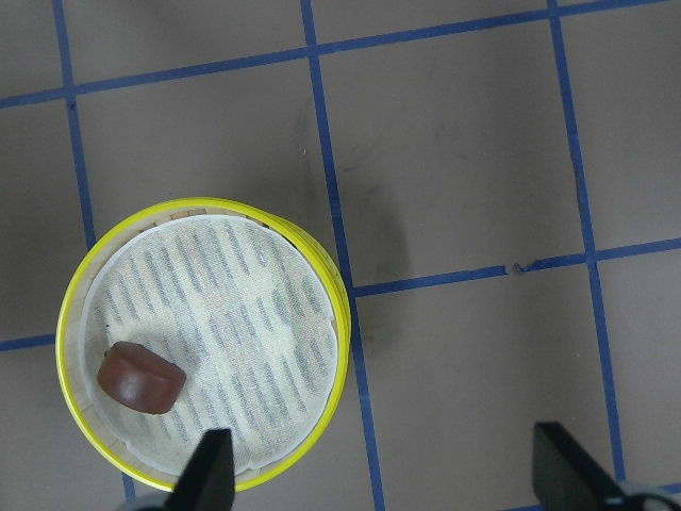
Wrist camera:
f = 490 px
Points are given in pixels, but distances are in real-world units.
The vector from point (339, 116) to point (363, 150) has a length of 1.6in.
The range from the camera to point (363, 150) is 18.9in.
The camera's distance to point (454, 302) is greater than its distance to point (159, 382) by 4.6in.
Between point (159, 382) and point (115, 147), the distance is 9.8in.
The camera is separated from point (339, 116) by 18.9in.
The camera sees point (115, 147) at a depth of 19.0in.
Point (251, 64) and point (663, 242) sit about 17.2in from each other.
